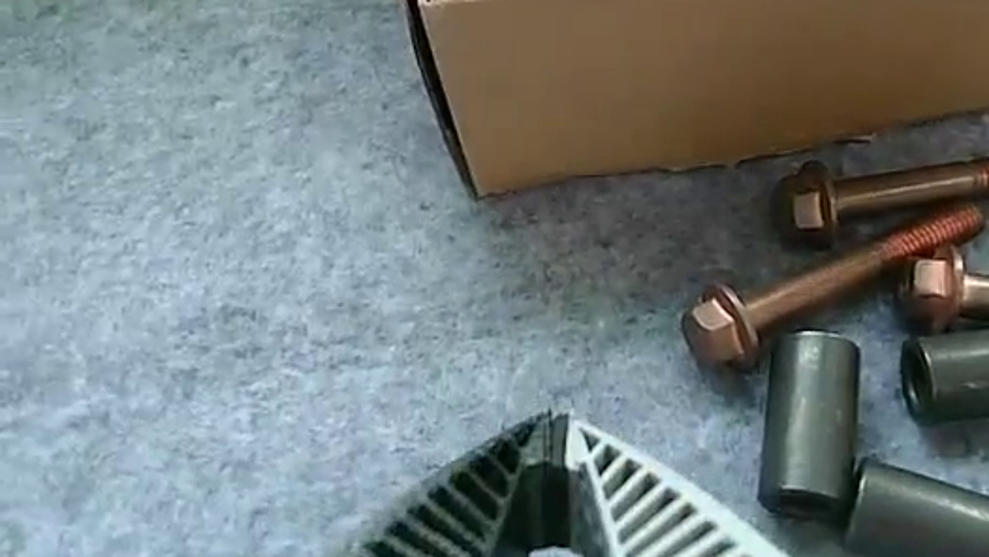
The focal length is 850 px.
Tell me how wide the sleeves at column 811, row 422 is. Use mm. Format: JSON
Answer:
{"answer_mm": 16}
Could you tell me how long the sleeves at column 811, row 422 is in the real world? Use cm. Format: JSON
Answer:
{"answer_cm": 3.5}
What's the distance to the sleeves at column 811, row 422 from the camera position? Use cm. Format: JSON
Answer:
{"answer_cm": 15.5}
